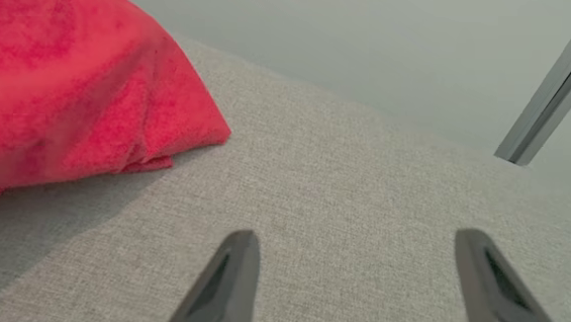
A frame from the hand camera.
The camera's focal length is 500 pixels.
Distance of the spot at column 530, row 156 relative to the spot at column 388, row 187? Measure in m. Return JSON.
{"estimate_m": 0.385}
What's the distance between the spot at column 87, row 186 and the spot at column 432, row 314? Measure in m. Return JSON.
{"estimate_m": 0.175}
What is the depth value of the spot at column 385, row 220? Measure in m. Return JSON.
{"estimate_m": 0.280}
I need the actual distance from the spot at column 462, row 1 to the spot at column 385, row 220, not the on-screen one. Measure in m. Return JSON.
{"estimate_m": 0.338}
Between the spot at column 554, row 51 and the spot at column 87, row 186, which is at greater depth? Return JSON.
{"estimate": "spot at column 554, row 51"}
Relative to the camera, is the spot at column 462, row 1 farther off than the spot at column 388, row 187? Return JSON.
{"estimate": true}
Is the gap between the camera and the spot at column 432, row 314 smaller than 0.5 m? Return JSON.
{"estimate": true}
How far is the spot at column 530, row 156 from me, looking through this camera? Measure in m. Return JSON.
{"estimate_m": 0.597}
